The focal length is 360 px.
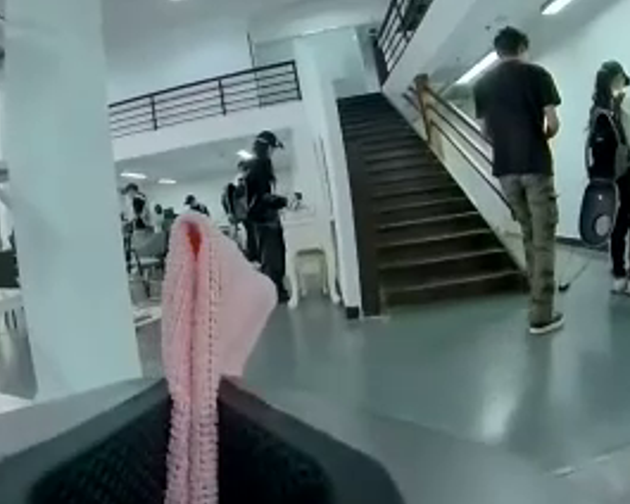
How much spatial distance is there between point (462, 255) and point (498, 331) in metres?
1.00

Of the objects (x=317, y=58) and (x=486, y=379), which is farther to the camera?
(x=317, y=58)

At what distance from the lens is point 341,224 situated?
2.86 metres

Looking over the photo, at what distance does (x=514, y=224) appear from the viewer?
10.394ft

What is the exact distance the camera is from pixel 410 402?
1743mm

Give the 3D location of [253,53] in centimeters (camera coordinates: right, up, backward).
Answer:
(-95.3, 356.4, -583.7)

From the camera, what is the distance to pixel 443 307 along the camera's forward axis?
2.84 m

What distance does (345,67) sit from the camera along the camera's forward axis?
5.77m

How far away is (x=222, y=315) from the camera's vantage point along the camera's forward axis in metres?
0.10

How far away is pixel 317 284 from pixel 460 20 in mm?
2880

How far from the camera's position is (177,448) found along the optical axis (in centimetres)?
9.0

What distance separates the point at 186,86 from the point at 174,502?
22.270ft

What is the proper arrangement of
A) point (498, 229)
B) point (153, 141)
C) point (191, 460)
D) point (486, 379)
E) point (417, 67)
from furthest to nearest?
point (153, 141) → point (417, 67) → point (498, 229) → point (486, 379) → point (191, 460)

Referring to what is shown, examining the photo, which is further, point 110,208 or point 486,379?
point 486,379

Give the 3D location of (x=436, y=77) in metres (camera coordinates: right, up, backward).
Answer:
(1.714, 2.232, -4.591)

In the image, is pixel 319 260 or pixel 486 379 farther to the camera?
pixel 319 260

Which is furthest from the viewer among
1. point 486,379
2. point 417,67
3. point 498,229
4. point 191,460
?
point 417,67

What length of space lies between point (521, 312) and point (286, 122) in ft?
15.40

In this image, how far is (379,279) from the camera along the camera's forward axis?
287.1 centimetres

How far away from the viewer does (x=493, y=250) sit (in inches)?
127.04

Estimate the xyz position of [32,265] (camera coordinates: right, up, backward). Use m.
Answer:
(-0.735, -0.059, -0.759)

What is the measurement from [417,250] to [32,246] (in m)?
3.06

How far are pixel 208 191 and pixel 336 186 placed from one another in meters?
3.89
